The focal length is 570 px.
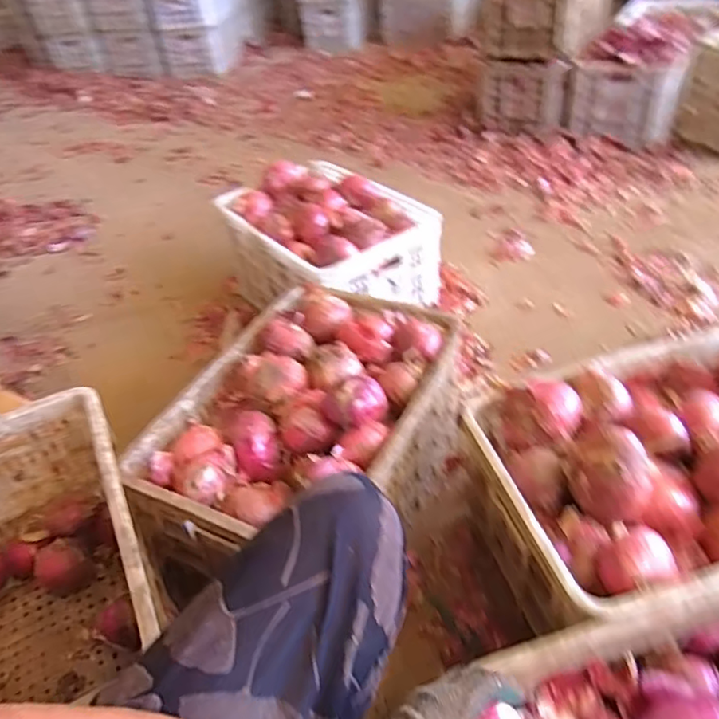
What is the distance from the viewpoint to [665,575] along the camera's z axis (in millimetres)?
624

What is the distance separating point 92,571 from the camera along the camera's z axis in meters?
0.95

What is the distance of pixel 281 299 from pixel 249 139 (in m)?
1.78

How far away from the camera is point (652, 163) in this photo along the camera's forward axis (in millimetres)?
1981

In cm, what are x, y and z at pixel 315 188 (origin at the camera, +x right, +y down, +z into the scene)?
(-11.2, -43.2, 144.1)

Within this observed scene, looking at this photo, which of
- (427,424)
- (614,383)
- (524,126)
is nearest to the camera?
(614,383)

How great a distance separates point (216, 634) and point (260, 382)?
524 mm

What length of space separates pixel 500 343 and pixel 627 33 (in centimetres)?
147.0

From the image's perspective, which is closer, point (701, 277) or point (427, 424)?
point (427, 424)

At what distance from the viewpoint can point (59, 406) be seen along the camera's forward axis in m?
0.93

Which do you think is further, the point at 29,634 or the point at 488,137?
the point at 488,137

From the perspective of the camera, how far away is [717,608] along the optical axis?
23.99 inches

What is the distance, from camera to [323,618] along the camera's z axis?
17.92 inches

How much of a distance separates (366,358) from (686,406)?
482 mm

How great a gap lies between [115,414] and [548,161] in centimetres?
166.4

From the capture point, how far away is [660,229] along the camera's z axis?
166.3 cm

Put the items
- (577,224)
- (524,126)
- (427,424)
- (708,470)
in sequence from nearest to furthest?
(708,470) < (427,424) < (577,224) < (524,126)

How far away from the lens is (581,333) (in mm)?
1333

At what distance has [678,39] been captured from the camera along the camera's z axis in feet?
6.41

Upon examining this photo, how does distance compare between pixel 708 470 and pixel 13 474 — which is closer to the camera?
pixel 708 470

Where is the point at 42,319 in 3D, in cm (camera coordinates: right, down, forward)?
(-90.6, -11.5, 163.3)

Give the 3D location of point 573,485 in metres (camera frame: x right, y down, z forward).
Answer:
(0.276, 0.162, 0.736)

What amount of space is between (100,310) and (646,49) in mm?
1994
